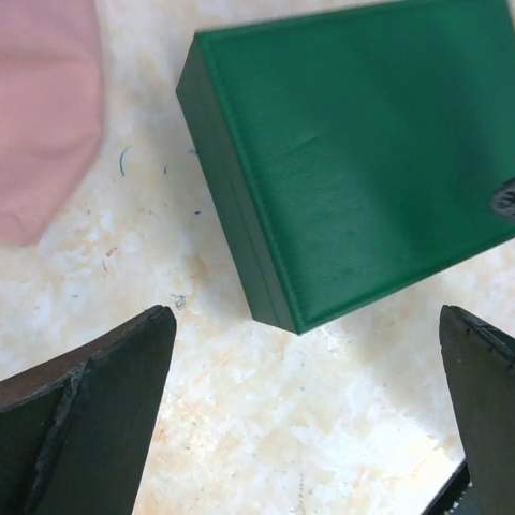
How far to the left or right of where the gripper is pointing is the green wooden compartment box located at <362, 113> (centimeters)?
3.3cm right
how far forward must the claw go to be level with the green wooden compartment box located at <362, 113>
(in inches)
6.2in
